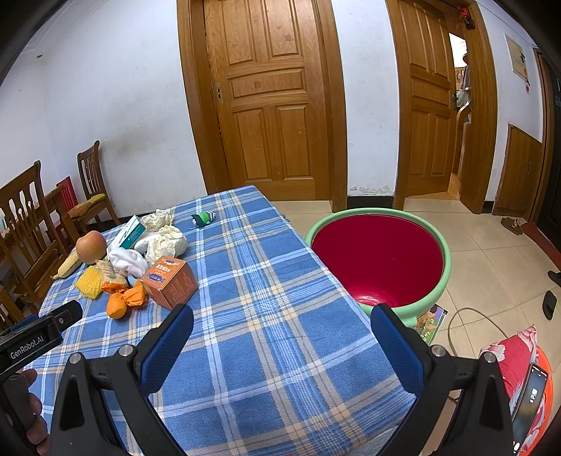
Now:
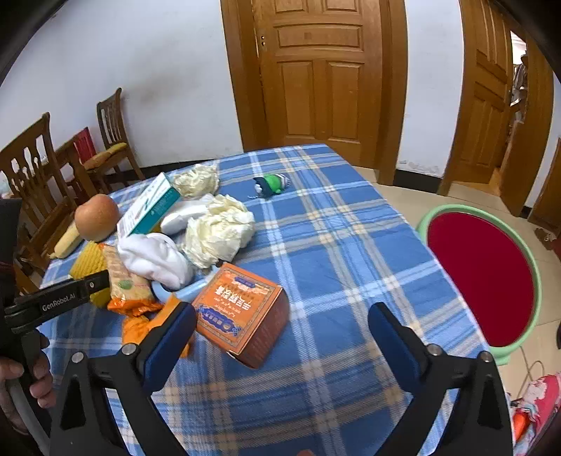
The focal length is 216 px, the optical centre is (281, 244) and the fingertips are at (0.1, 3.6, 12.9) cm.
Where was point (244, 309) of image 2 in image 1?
[167, 271]
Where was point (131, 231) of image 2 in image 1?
[116, 248]
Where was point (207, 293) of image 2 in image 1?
[152, 268]
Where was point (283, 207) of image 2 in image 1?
[209, 232]
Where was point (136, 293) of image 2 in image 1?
[118, 280]
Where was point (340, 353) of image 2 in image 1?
[223, 302]
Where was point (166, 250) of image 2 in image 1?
[135, 256]
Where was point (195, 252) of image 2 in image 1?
[151, 256]
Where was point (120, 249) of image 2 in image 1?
[110, 256]
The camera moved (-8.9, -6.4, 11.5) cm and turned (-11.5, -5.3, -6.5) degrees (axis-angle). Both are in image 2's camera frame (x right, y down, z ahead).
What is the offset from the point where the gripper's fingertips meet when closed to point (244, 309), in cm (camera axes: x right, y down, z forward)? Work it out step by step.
Same point in image 1: (167, 271)
Lens distortion: large, but it has little effect on this depth
Corrected for the turn = (167, 271) rotated by (11.5, 5.3, 6.5) degrees = (192, 216)
Shift in y = 216 - 309 = -93 px
Pixels from centre = 216 - 244 = -28 px
Depth = (focal length * move down - pixels from centre * move ahead) / shift = (216 * (-6.4) - (-28) * 11.5) / (-93) = (-1382.4 - (-322)) / (-93) = -1060.4 / (-93) = 11.4 cm
Right of the camera: about -2.0 cm
Down from the camera: about 3.6 cm
From the fingertips = (right, down, depth) - fingertips = (-2.0, 3.6, 11.4) - (0.1, 3.6, 12.9) = (-2.1, 0.0, -1.5) cm
If I closed now, would that point be between the fingertips? maybe
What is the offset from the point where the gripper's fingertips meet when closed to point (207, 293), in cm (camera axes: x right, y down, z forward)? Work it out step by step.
Same point in image 1: (152, 268)
Lens distortion: large, but it has little effect on this depth
Corrected for the turn = (152, 268) rotated by (11.5, 5.3, 6.5) degrees = (178, 211)
Shift in y = 211 - 293 = -82 px
Pixels from centre = 211 - 244 = -33 px
Depth = (focal length * move down - pixels from centre * move ahead) / shift = (216 * (-6.4) - (-33) * 11.5) / (-82) = (-1382.4 - (-379.5)) / (-82) = -1002.9 / (-82) = 12.2 cm
Right of the camera: about -4.5 cm
Down from the camera: about 3.0 cm
From the fingertips = (right, down, depth) - fingertips = (-4.5, 3.0, 12.2) - (0.1, 3.6, 12.9) = (-4.6, -0.6, -0.7) cm
If I closed now, would that point be between the fingertips? maybe
